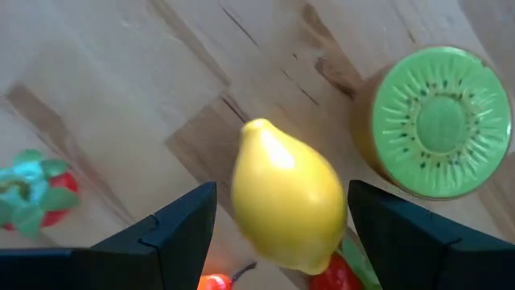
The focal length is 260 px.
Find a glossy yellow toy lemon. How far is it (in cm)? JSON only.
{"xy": [287, 207], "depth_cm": 8.2}
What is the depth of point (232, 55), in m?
0.11
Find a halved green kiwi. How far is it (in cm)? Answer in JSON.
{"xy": [438, 121], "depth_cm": 8.0}
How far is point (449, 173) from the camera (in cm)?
8.1
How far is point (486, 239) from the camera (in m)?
0.06
